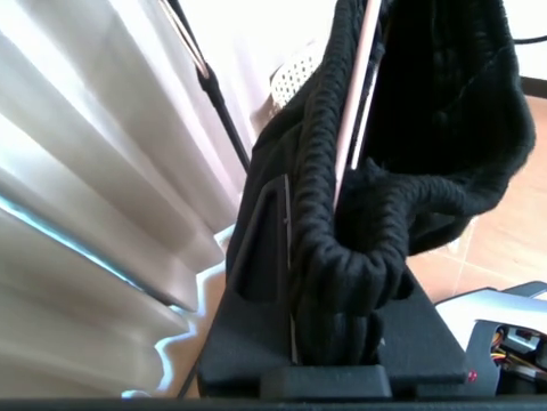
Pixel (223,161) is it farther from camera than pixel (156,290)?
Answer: Yes.
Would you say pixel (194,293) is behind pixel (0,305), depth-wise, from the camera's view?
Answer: Yes.
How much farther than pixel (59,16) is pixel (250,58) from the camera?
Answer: Approx. 560 millimetres.
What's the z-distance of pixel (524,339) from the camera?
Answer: Approx. 923 millimetres.
